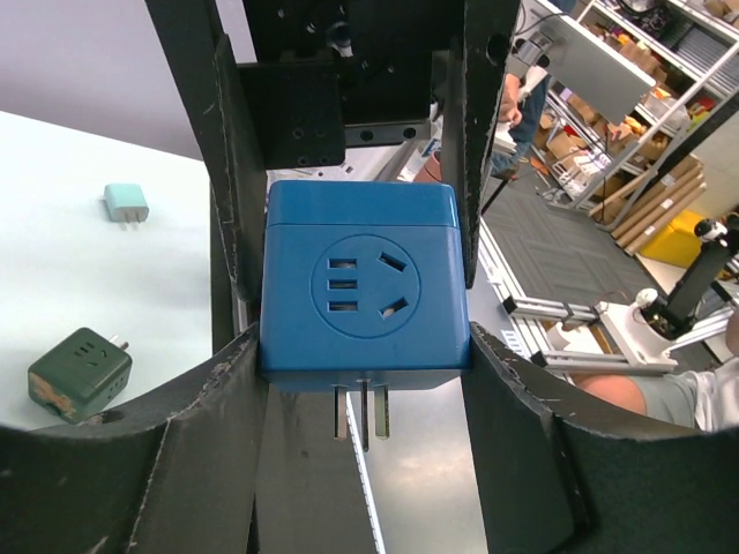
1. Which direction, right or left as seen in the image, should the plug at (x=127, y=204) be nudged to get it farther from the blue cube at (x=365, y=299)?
left
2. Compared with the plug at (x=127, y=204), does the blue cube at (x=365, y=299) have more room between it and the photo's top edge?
yes
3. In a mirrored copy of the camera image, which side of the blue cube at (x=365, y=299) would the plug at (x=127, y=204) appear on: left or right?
right
